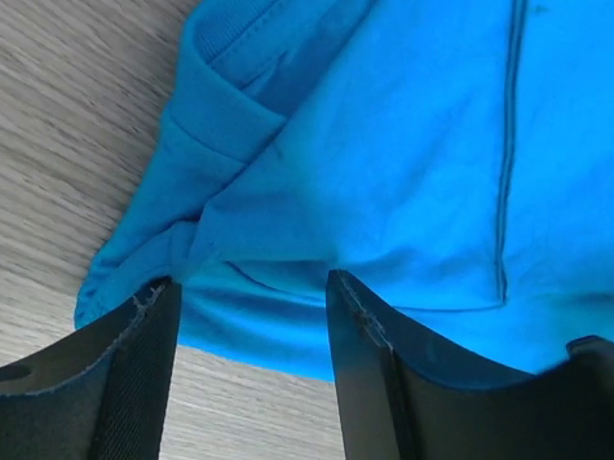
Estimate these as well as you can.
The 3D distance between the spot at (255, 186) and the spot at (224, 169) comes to 0.01 metres.
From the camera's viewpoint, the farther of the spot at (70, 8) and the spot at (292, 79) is the spot at (292, 79).
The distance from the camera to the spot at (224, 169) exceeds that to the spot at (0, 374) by 0.06 metres.
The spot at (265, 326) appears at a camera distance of 0.16 metres.
